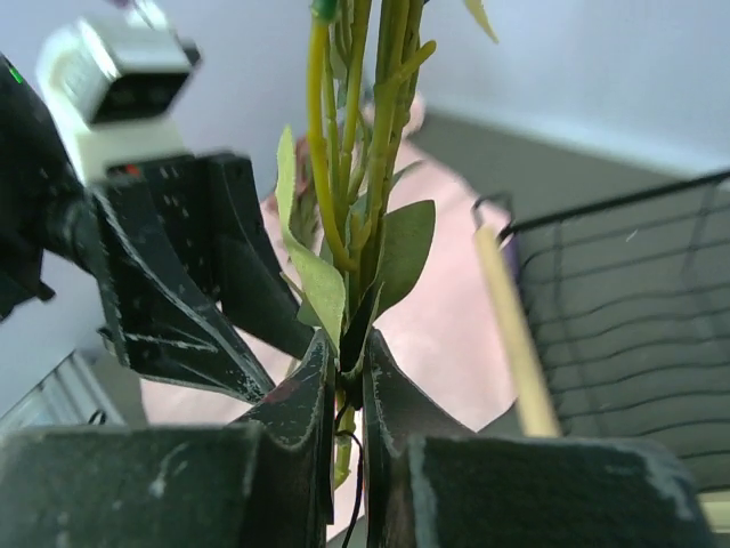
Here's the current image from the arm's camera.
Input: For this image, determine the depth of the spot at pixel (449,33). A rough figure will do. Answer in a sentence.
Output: It's about 69 centimetres away.
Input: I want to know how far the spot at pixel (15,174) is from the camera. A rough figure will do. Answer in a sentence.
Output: It's about 23 centimetres away.
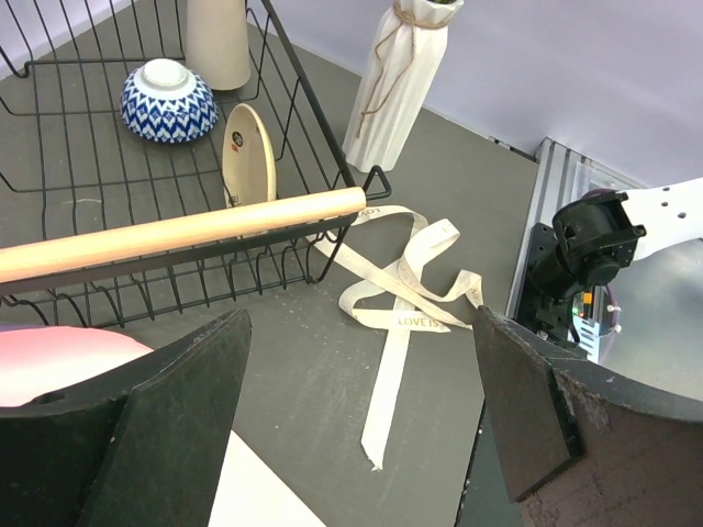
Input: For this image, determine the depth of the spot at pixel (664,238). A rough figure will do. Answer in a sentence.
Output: It's about 44 centimetres away.
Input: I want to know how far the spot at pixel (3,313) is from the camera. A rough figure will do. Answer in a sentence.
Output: It's about 40 centimetres away.
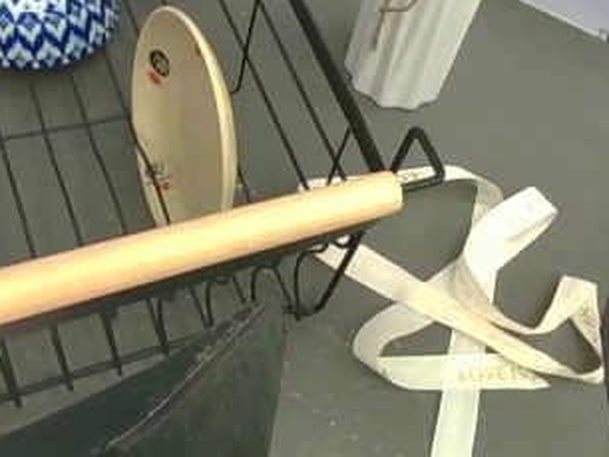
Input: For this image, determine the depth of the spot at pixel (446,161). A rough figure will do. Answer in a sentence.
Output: It's about 60 centimetres away.
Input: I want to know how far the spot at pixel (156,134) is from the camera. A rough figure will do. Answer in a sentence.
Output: It's about 54 centimetres away.
